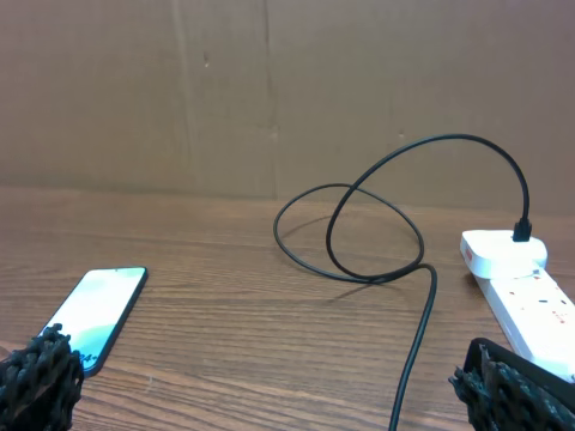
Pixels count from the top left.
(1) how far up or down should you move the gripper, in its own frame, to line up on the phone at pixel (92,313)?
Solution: Move 18.3 cm down.
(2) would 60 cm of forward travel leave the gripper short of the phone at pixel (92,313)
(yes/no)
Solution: No
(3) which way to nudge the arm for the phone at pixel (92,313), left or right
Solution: That's left.
